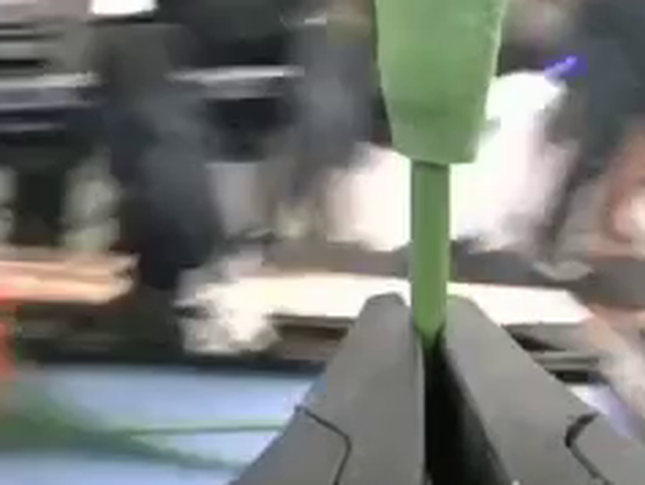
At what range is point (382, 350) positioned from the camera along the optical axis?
88 mm

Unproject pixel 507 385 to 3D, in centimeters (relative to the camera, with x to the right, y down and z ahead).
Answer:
(1.7, 1.3, 8.0)

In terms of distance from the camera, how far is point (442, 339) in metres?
0.093

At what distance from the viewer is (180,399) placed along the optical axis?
0.630 metres

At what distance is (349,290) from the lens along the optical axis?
80.1cm

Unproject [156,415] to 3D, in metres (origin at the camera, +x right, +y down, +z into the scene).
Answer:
(-0.112, 0.116, 0.605)

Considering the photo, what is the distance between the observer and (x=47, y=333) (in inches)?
25.67

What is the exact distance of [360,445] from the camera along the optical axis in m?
0.069

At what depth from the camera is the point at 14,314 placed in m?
0.670

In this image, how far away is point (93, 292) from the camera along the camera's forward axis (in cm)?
71.8

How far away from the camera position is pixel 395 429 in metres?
0.072
